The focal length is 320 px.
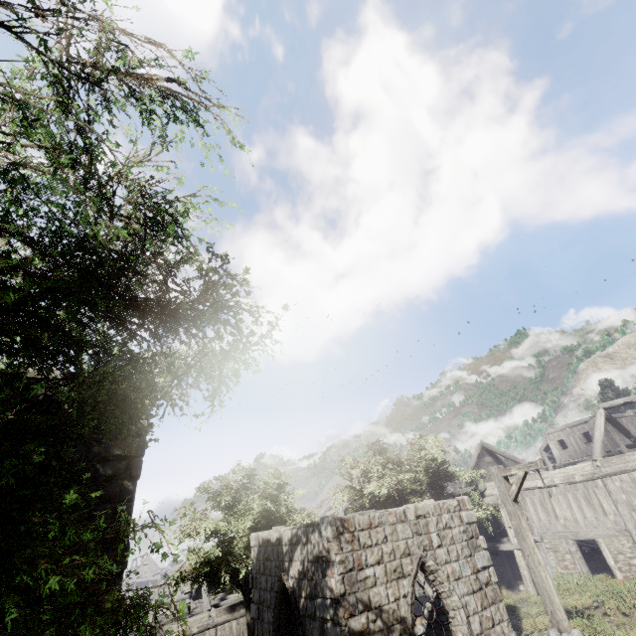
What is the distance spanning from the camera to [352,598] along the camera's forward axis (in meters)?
7.88

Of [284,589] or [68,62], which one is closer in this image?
[68,62]

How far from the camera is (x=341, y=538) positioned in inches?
336

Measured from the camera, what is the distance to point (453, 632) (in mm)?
8906

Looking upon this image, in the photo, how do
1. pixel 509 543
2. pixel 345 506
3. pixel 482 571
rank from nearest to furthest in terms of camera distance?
pixel 482 571 < pixel 509 543 < pixel 345 506

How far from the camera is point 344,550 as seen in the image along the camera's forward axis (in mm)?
8414

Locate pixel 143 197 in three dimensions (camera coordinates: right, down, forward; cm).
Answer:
(-201, -139, 366)

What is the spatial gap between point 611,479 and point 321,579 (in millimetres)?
16875

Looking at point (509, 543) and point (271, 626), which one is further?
point (509, 543)

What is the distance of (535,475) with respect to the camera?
754 inches

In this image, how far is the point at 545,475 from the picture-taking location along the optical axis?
18.7 m

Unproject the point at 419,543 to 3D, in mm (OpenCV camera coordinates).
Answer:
(3076, 6796, 9602)

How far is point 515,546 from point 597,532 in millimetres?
3970

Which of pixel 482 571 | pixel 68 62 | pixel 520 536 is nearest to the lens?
pixel 68 62

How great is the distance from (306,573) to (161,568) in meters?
92.6

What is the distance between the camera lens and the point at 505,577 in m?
19.4

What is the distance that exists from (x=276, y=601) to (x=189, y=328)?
10.7 metres

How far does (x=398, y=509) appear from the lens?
9898mm

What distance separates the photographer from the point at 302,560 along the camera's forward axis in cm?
931

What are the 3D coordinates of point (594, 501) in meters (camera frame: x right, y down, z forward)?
(14.41, 9.55, 16.56)

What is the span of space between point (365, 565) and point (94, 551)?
746 cm

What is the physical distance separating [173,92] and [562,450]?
1587 inches

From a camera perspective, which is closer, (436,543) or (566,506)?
(436,543)
